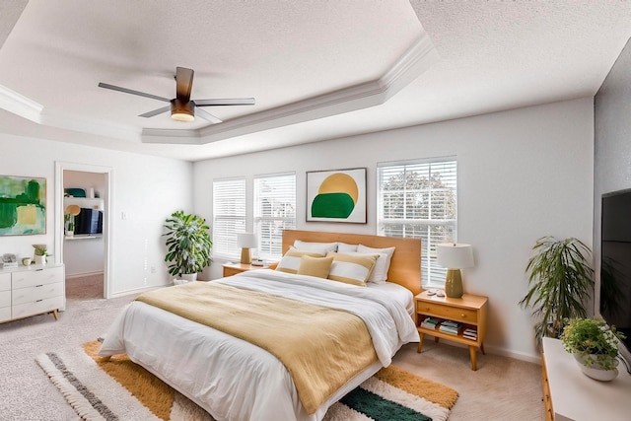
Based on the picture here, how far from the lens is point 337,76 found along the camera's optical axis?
2814 millimetres

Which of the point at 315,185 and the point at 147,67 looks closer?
the point at 147,67

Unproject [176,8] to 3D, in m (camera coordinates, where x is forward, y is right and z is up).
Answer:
(1.87, -0.81, 1.18)

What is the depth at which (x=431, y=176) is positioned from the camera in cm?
355

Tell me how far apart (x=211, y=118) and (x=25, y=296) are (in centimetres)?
321

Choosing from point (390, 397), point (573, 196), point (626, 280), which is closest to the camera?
point (626, 280)

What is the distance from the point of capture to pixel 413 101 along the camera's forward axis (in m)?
2.86

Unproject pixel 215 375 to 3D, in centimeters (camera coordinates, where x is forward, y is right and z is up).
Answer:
(201, -63, -104)

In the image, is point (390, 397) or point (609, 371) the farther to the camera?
point (390, 397)

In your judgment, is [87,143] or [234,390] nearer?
[234,390]

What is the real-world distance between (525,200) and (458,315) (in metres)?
1.25

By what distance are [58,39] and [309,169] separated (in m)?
2.98

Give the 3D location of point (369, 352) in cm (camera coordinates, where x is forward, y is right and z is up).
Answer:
(237, 40, -105)

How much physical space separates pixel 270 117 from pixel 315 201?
1320mm

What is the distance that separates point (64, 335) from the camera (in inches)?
138

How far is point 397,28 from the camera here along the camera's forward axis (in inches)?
81.4

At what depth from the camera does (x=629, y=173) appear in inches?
70.8

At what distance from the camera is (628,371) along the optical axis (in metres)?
1.73

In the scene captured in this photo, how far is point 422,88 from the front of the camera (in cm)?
259

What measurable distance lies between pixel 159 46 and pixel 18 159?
133 inches

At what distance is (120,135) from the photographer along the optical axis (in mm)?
4391

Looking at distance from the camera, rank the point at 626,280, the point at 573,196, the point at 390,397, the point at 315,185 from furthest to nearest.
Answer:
the point at 315,185 → the point at 573,196 → the point at 390,397 → the point at 626,280

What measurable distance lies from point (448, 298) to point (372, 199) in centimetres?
144
